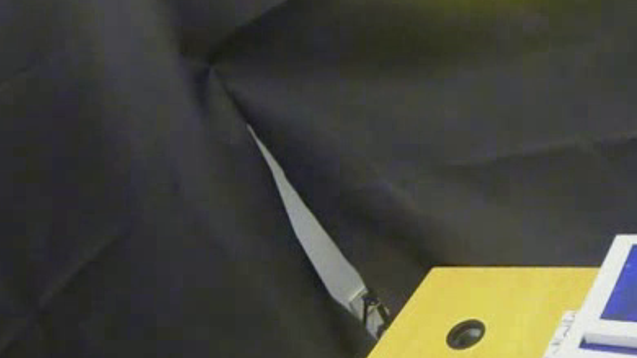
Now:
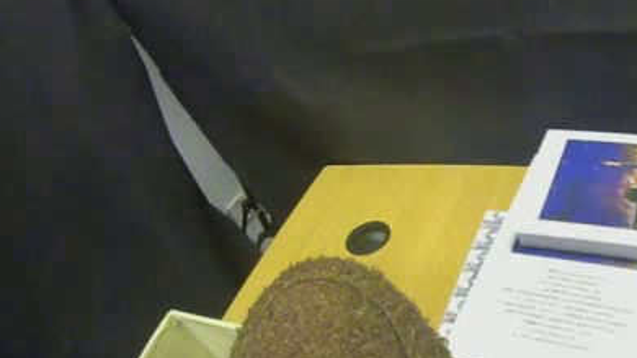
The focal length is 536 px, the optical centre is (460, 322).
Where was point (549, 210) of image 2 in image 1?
[609, 310]
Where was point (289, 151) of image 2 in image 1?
[403, 253]
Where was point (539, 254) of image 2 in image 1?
[601, 349]
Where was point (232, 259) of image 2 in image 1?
[350, 345]
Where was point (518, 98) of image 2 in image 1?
[596, 203]
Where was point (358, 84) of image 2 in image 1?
[458, 190]
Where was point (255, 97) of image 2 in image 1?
[369, 200]
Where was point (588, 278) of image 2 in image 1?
out of view
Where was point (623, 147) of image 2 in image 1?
out of view
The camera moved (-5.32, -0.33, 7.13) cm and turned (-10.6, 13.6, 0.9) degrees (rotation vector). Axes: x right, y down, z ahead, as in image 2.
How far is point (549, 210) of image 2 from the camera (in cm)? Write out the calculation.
Match in image 1: (609, 310)
Lens distortion: too large to triangulate
Estimated depth: about 44.3 cm
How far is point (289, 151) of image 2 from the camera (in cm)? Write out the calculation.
Match in image 1: (403, 253)
Lens distortion: too large to triangulate
Estimated depth: about 81.0 cm
